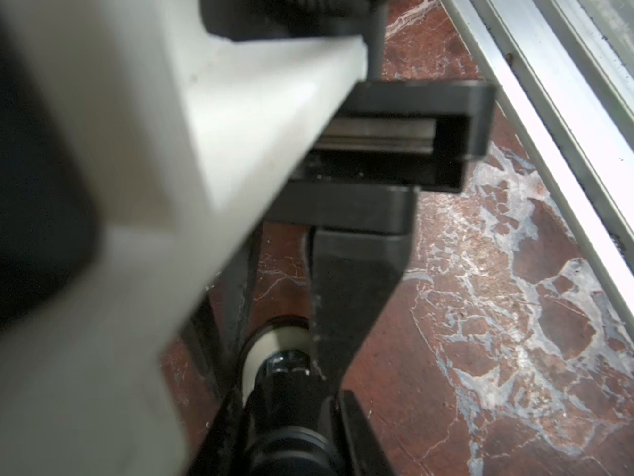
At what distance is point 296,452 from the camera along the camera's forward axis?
2.70 inches

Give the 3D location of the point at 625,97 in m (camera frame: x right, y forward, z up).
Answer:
(0.162, 0.178, 0.070)

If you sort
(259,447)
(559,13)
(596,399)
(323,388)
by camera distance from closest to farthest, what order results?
(259,447)
(323,388)
(596,399)
(559,13)

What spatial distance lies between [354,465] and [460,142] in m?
0.07

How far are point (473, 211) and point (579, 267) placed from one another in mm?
53

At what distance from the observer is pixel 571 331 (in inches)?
6.34

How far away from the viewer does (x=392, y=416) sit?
6.37 inches

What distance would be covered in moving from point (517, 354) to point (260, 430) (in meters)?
0.14

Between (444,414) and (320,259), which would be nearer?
(320,259)

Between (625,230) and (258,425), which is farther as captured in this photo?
(625,230)

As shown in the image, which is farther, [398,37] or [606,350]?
[398,37]

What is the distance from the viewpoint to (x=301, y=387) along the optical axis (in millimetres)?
88

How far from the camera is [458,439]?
0.16 m

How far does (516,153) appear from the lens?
0.18m

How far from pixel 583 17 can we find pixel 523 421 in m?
0.21

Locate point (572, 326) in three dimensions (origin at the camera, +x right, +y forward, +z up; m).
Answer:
(0.120, 0.161, -0.039)

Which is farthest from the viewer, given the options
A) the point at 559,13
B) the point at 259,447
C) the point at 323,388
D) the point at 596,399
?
the point at 559,13

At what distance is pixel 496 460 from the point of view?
154 mm

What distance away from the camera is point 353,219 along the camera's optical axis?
0.07 metres

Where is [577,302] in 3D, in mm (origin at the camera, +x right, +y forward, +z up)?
(124, 163, -28)

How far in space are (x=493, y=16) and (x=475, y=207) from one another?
0.376 feet

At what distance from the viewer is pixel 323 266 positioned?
0.07 meters
